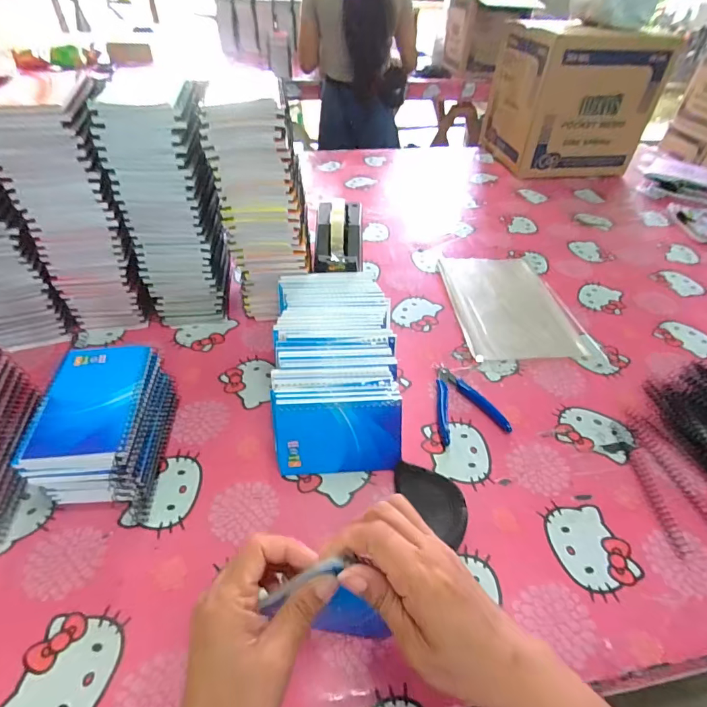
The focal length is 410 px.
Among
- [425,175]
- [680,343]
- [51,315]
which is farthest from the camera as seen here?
[425,175]

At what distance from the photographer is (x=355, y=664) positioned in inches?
13.12

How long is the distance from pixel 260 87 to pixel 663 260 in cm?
184.2

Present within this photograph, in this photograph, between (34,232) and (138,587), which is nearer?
(138,587)

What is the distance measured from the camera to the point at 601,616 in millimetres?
361

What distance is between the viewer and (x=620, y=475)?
45.4 centimetres

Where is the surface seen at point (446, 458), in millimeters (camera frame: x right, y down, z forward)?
(105, 119, 470)

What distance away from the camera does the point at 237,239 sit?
1.770 feet

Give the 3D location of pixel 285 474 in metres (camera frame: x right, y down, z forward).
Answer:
(-0.072, 0.129, 0.441)

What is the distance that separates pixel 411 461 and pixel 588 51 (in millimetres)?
974

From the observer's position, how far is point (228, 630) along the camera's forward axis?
0.221m

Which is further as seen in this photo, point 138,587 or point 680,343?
point 680,343

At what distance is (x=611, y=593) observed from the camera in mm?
374

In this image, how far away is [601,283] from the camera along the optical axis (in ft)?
2.368

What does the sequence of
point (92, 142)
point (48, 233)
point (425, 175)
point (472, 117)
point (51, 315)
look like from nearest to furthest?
point (92, 142), point (48, 233), point (51, 315), point (425, 175), point (472, 117)

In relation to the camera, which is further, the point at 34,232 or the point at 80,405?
the point at 34,232

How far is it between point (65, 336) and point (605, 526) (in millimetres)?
702

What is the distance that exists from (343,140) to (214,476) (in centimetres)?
169.7

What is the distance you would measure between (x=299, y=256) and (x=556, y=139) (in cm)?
82.2

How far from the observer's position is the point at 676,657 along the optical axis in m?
0.341

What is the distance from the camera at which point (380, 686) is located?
1.057 feet

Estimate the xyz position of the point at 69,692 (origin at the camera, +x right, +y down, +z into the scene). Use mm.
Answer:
(-215, 257, 314)

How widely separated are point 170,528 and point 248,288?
0.323m
